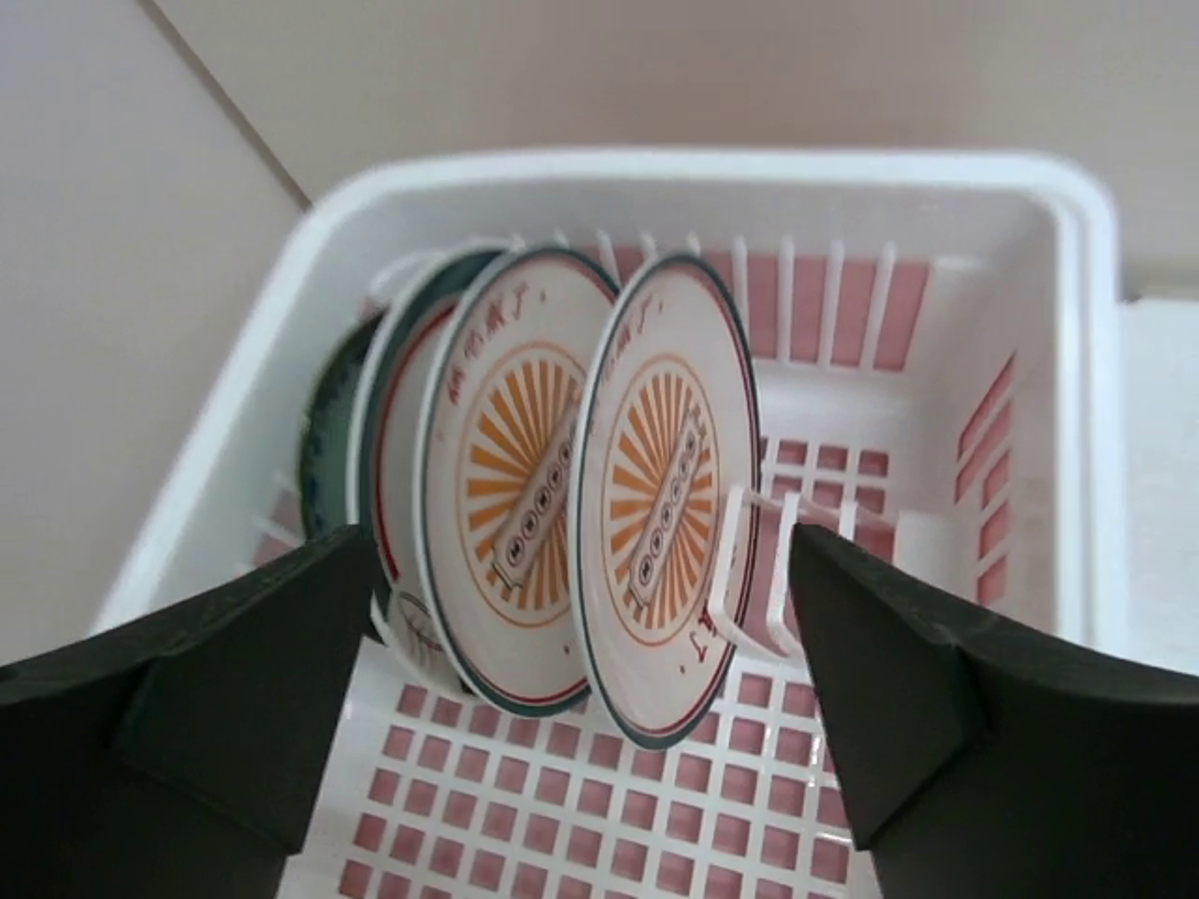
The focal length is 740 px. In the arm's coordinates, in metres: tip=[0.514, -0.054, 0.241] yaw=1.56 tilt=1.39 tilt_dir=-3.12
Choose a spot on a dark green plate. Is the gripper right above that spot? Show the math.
Dark green plate: at (334, 422)
Spot straight below the gripper: (656, 676)
Error right in the picture ≈ -0.098 m
Error up in the picture ≈ 0.073 m
Picture right, in the arm's axes = (cos(yaw), sin(yaw)) = (cos(1.56), sin(1.56)) = (0.011, 1.000)
Picture up, in the arm's axes = (-sin(yaw), cos(yaw)) = (-1.000, 0.011)
Move = error right × picture right + error up × picture up = -0.098 × (0.011, 1.000) + 0.073 × (-1.000, 0.011) = (-0.074, -0.097) m
Goal = tip + move = (0.514, -0.054) + (-0.074, -0.097) = (0.440, -0.151) m
Distance to move = √((-0.074)² + (-0.097)²) = 0.122 m
Lined up (within 0.02 m)? 0.122 ≥ 0.02, so no
